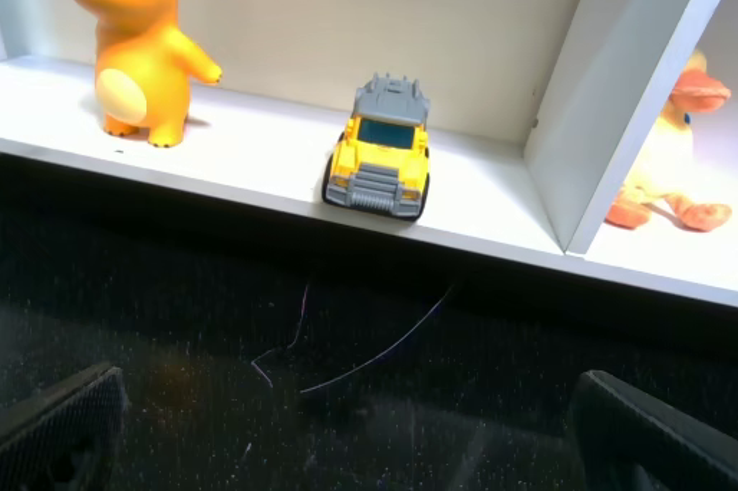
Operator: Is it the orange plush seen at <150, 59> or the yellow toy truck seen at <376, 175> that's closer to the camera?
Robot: yellow toy truck
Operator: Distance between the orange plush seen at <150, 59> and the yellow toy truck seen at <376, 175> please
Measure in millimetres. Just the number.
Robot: 173
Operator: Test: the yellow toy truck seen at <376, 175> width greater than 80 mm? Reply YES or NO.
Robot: NO
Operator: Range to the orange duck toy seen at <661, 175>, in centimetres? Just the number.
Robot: 32.6
